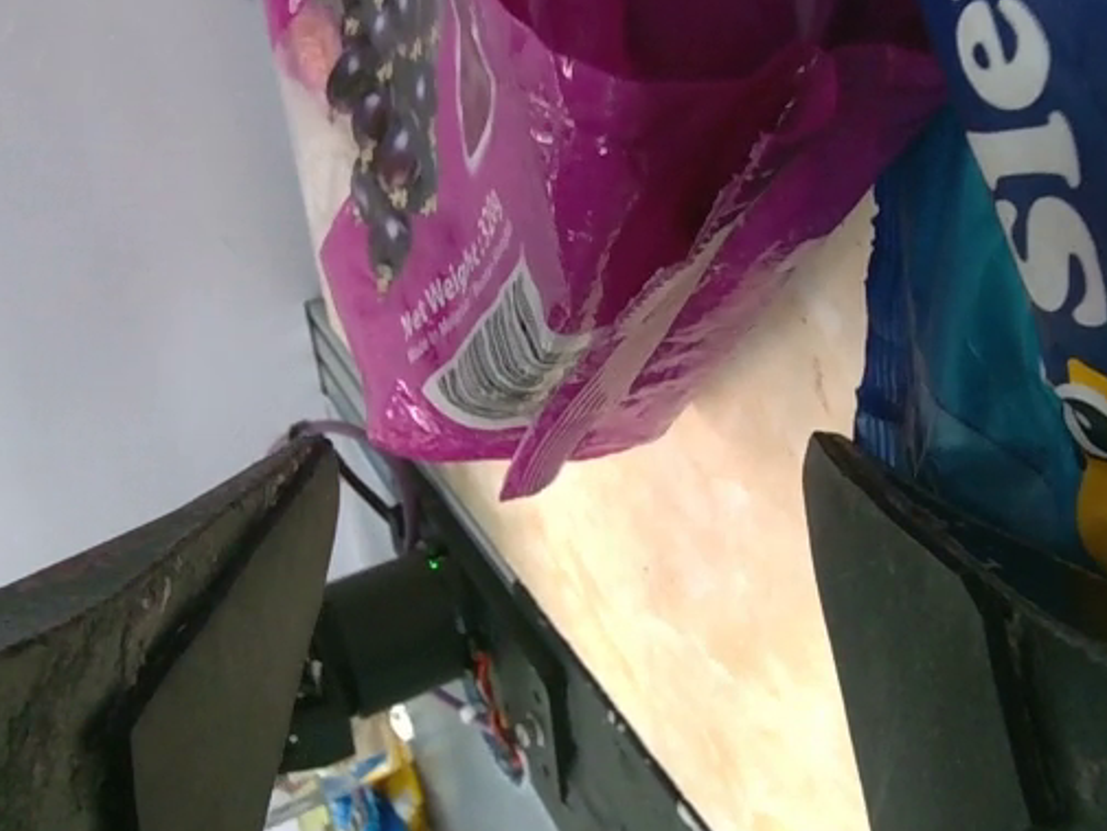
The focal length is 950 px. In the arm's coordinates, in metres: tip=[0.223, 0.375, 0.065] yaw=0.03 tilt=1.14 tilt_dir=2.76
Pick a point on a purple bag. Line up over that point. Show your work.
Purple bag: pixel (612, 75)
Going straight down, the gripper lands at: (832, 375)
Offset right in the picture ≈ 0.026 m, after correcting for the viewing angle (in raw pixels, the point is left of the landing spot)
Offset up in the picture ≈ 0.066 m
Picture right, in the arm's axes = (cos(yaw), sin(yaw)) = (cos(0.03), sin(0.03)) = (1.000, 0.030)
Picture up, in the arm's axes = (-sin(yaw), cos(yaw)) = (-0.030, 1.000)
Move = offset right × picture right + offset up × picture up = 0.026 × (1.000, 0.030) + 0.066 × (-0.030, 1.000) = (0.024, 0.067) m
New position = tip + move = (0.223, 0.375) + (0.024, 0.067) = (0.247, 0.442) m
Length of the move = √(0.024² + 0.067²) = 0.071 m
Already lined up (within 0.02 m)? 0.071 ≥ 0.02, so no
